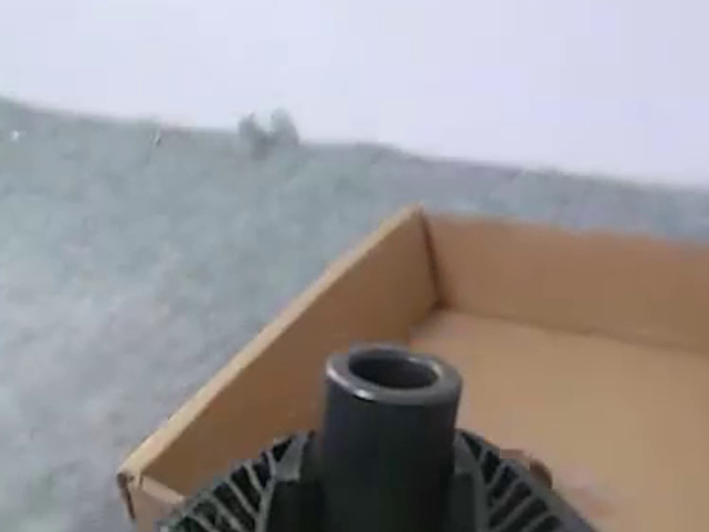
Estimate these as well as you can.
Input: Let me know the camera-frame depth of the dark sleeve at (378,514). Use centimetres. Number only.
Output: 11
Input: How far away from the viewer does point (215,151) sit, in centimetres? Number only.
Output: 48
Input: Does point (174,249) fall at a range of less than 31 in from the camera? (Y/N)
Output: Y
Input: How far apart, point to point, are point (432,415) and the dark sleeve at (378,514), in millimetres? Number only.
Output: 15
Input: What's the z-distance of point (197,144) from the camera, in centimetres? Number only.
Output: 50
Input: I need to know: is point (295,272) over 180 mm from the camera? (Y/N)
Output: Y
